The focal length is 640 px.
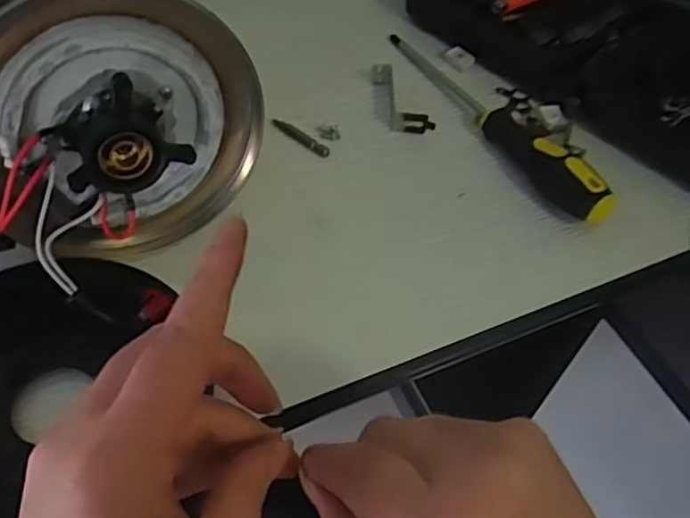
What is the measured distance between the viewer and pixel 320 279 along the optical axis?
0.363m

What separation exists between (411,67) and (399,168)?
0.102 meters

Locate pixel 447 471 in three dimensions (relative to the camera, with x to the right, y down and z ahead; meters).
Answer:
(0.029, 0.060, 0.180)

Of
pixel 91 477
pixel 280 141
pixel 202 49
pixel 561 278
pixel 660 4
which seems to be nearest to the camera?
pixel 91 477

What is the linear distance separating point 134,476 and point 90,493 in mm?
10

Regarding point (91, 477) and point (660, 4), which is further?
point (660, 4)

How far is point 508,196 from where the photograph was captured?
412 mm

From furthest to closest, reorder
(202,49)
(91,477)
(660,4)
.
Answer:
(660,4) → (202,49) → (91,477)

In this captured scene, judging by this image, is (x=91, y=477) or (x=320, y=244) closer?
(x=91, y=477)

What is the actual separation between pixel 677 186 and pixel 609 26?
0.530 ft

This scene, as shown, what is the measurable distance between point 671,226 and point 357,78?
23.6 cm

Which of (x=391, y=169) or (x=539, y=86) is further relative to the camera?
(x=539, y=86)

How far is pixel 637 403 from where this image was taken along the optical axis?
1.695 ft

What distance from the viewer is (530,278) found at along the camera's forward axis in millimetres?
372

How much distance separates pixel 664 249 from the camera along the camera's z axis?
1.277ft

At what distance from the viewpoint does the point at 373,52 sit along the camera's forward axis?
0.486 m

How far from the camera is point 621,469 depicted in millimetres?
539

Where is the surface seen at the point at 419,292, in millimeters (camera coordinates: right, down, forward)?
(43, 19, 366)

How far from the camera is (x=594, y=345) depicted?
1.833ft

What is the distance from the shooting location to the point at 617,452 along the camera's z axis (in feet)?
1.769

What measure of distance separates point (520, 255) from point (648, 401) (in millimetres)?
218

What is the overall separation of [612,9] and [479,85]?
0.486 ft

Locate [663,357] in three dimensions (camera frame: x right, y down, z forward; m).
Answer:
(0.243, 0.075, 0.485)
